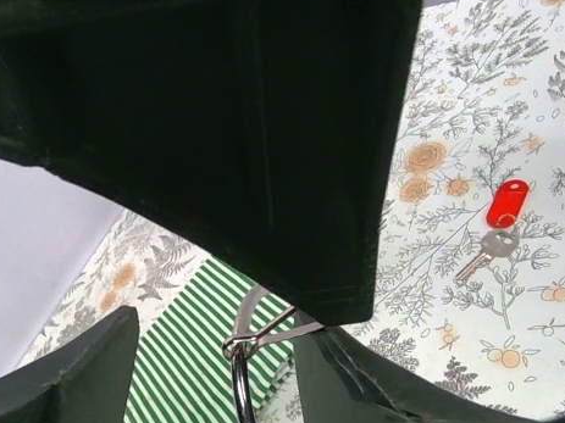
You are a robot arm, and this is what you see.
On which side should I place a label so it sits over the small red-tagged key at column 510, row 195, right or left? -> right
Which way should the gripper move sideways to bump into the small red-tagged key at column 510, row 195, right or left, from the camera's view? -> right
